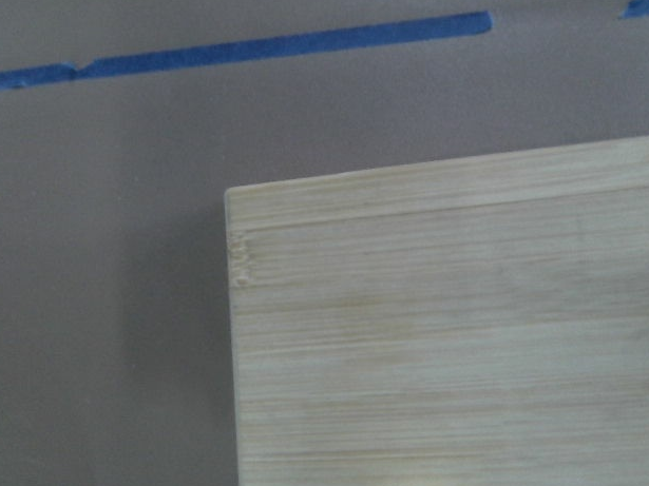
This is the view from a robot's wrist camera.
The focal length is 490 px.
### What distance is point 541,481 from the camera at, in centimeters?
17.5 cm

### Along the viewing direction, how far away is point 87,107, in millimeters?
238 mm

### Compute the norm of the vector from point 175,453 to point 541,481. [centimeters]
14.8 cm

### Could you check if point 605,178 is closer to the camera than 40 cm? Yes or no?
Yes

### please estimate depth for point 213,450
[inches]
8.3 in

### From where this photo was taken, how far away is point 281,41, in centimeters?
22.7 cm

